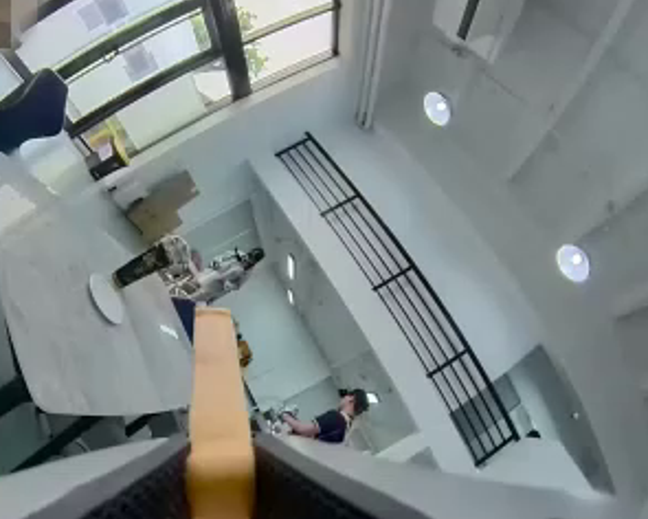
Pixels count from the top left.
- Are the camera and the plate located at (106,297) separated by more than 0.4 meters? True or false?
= true
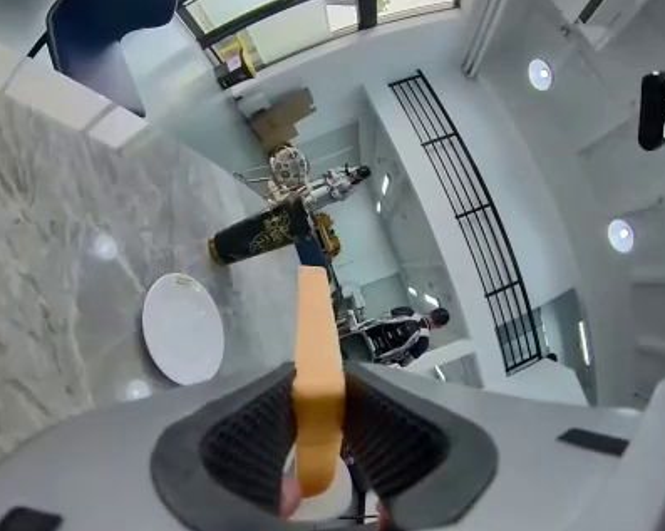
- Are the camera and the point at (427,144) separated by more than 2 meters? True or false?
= true
